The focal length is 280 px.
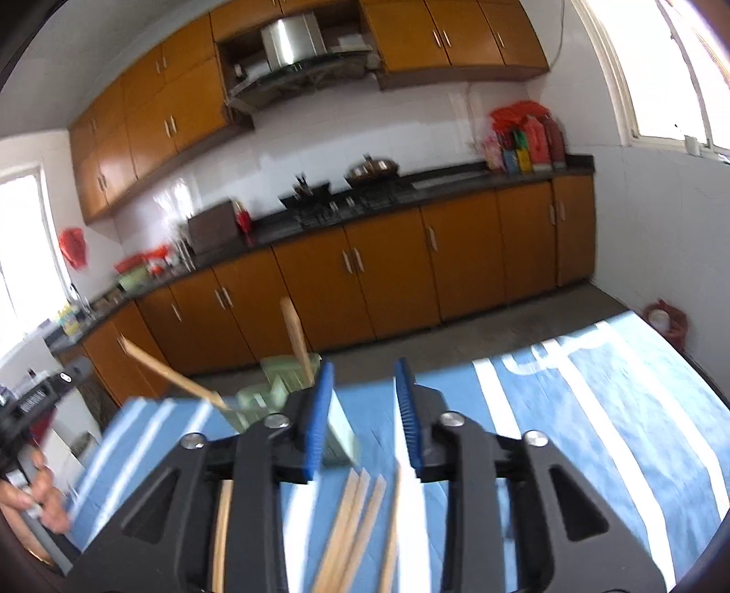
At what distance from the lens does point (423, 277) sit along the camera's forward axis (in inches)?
55.82

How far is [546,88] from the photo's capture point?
118.5 cm

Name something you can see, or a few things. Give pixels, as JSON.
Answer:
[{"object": "pale green perforated utensil holder", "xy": [278, 388]}]

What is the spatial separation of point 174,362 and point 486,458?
84.87 inches

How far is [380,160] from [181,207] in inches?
60.37

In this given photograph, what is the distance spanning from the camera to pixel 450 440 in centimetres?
7.2

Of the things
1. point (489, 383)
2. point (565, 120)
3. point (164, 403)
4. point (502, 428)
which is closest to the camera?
point (502, 428)

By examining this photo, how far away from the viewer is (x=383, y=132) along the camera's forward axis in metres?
1.60

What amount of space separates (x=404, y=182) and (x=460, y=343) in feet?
3.51

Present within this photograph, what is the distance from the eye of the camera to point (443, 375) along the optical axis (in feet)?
1.38

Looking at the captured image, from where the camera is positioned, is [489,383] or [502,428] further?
[489,383]

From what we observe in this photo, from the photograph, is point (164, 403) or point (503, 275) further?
point (503, 275)

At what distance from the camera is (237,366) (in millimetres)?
1654

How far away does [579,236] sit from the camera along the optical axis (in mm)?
1303

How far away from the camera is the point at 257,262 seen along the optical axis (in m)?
1.36

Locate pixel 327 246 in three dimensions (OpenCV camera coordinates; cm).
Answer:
(-18.1, -24.1, 134.0)

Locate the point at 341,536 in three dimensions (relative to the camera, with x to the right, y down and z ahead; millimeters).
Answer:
(-25, 255, 219)

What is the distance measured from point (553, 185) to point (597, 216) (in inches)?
16.62
